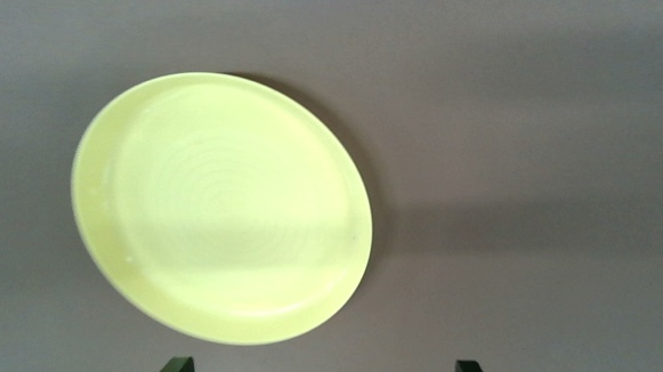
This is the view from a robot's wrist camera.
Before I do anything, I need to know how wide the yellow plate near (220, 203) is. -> About 18.7 cm.
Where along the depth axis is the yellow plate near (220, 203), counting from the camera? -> About 28.4 cm.
